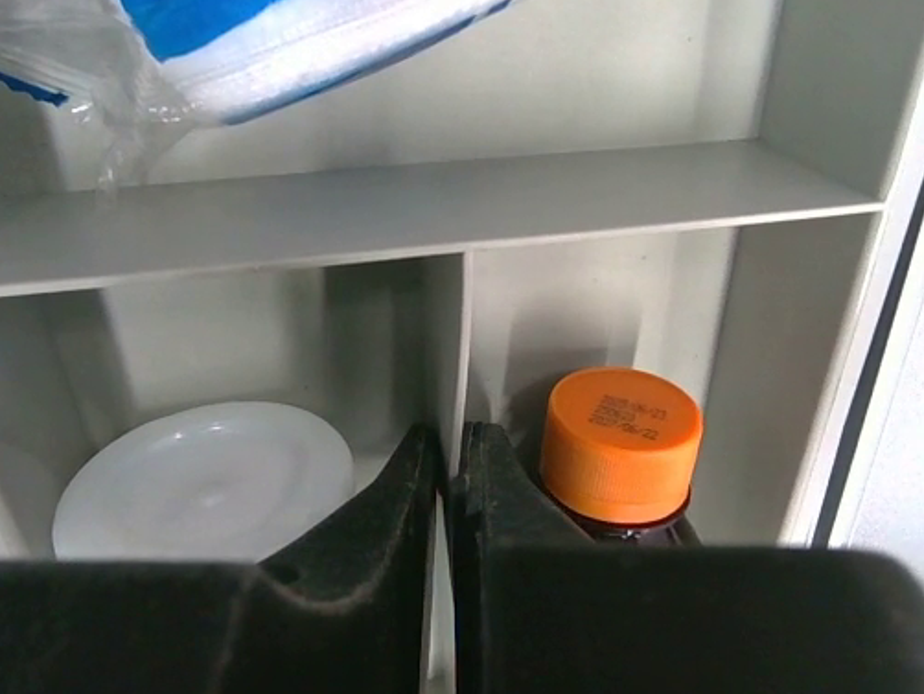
### How wide is the orange cap at column 623, row 437 from the gripper's point of view?
Probably around 1.2 in.

### Depth estimate for the orange cap at column 623, row 437, please.
The camera is 5.4 in from the orange cap at column 623, row 437.

